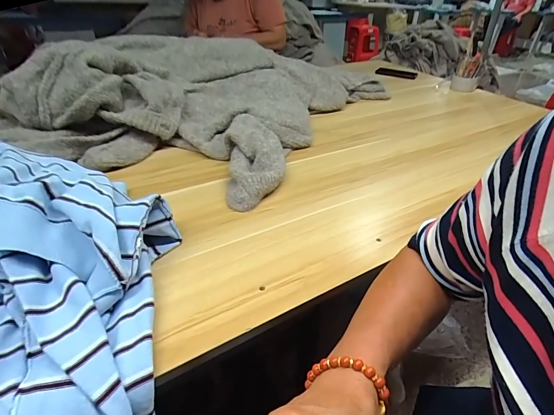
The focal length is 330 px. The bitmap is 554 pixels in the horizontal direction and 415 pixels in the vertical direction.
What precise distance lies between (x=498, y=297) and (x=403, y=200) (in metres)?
0.35

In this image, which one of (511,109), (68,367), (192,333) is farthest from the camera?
(511,109)

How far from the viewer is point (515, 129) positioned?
826 millimetres

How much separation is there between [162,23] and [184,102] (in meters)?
1.00

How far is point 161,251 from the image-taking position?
45.2 centimetres

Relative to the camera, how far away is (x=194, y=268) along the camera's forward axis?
42.7 cm

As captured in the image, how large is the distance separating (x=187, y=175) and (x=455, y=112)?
2.569 feet

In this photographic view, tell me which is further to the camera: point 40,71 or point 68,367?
point 40,71

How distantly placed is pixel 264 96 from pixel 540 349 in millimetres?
688

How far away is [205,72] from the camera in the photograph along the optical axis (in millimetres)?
811

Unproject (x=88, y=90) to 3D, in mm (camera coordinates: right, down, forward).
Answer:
(-321, -202, 612)

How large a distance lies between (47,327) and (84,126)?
0.44 metres

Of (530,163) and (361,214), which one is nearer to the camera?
(530,163)

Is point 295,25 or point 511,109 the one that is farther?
point 295,25

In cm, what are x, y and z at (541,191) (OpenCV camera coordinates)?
(16.9, -1.0, 19.8)

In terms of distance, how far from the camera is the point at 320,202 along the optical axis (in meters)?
0.55

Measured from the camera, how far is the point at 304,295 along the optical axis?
38.8 centimetres

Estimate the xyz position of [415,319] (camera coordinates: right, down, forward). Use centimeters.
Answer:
(12.7, 10.3, 29.5)

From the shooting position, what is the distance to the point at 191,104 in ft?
2.46

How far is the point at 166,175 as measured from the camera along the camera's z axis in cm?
62.5

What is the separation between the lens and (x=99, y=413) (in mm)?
286

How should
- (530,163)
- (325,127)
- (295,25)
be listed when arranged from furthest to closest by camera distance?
(295,25) > (325,127) > (530,163)

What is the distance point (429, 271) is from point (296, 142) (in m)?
0.44
